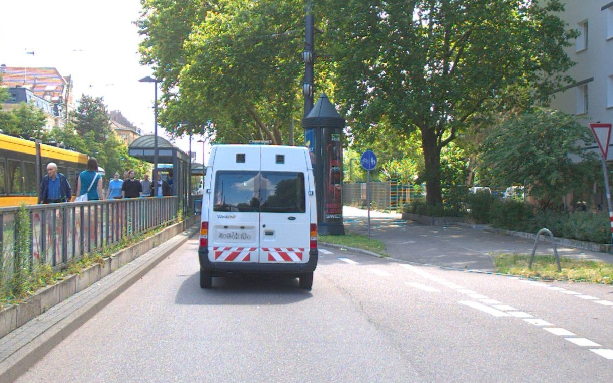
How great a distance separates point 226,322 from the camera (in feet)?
33.0

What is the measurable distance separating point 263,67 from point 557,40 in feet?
44.1

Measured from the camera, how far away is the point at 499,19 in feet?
131

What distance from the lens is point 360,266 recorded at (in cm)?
1921

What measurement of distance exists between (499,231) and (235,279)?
735 inches

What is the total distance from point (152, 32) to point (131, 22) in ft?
5.13

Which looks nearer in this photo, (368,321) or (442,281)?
(368,321)

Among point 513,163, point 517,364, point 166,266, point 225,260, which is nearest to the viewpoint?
point 517,364

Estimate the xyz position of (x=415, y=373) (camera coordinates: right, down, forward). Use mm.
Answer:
(989, 1567, 7359)

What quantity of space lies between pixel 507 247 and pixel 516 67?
566 inches

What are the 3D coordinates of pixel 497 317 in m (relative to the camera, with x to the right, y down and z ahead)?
(2.52, 1.59, 10.80)

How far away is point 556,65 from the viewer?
111 ft

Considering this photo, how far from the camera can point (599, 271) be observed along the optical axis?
17.0 m

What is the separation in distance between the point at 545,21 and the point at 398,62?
6597 mm

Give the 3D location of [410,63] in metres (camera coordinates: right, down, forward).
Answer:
(4.33, -5.05, 33.84)

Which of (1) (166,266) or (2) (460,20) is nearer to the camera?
(1) (166,266)

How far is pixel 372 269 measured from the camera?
18481 millimetres

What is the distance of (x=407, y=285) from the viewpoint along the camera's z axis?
49.1 feet

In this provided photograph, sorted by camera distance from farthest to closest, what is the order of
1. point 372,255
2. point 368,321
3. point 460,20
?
point 460,20, point 372,255, point 368,321

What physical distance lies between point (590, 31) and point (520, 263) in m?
21.0

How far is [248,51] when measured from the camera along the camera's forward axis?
136 ft

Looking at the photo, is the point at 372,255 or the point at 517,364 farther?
the point at 372,255

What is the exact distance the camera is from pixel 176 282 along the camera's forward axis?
1475 centimetres
